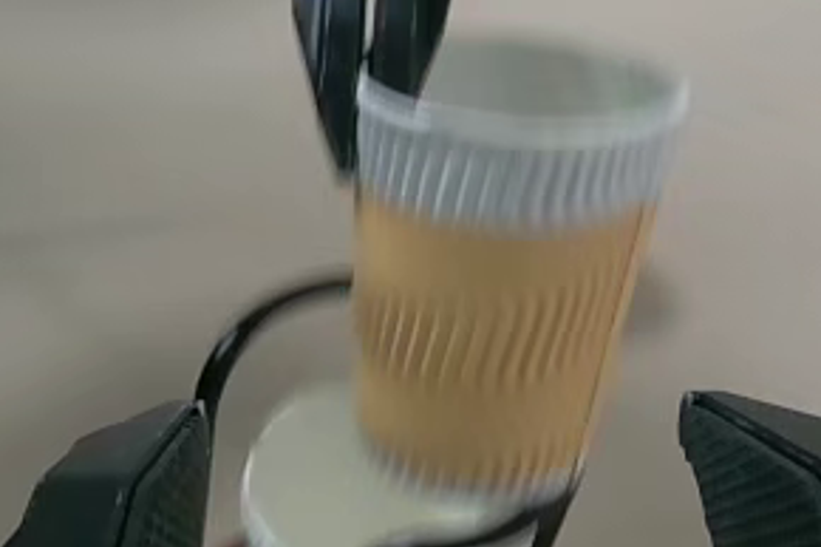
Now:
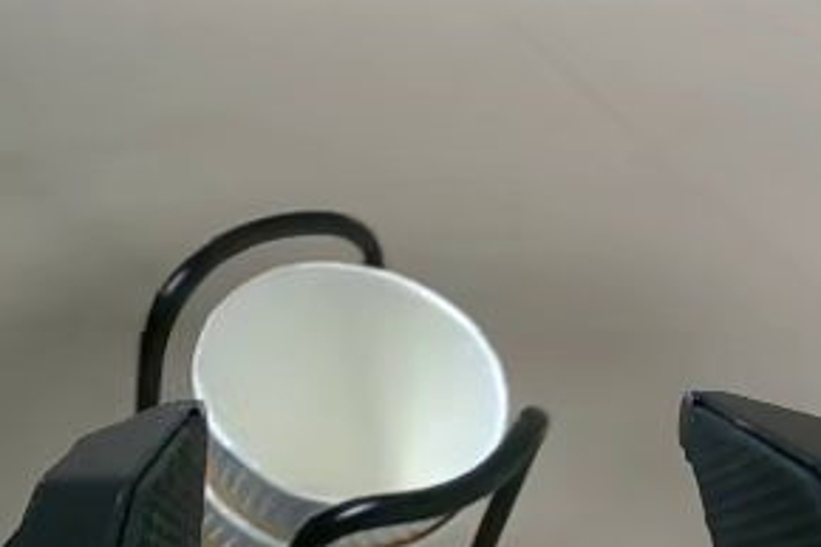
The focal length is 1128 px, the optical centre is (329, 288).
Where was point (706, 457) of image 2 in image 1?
on the gripper
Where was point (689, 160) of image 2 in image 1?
[706, 236]
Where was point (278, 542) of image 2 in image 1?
out of view
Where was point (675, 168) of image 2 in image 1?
[693, 244]
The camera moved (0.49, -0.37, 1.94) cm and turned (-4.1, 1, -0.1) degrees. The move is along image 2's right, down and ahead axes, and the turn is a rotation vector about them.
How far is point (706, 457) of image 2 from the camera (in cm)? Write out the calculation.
Same point in image 1: it moves with the camera, so can't triangulate
Estimated depth ≈ 10.1 cm
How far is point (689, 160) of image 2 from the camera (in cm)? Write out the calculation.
Same point in image 1: (706, 236)
Lens distortion: small
With the camera's turn undone = (706, 236) rotated by (4.1, -1, 0.1) degrees = (687, 156)
Parallax in y = 156 - 160 = -4 px, too small to triangulate
Estimated depth ≈ 50.8 cm
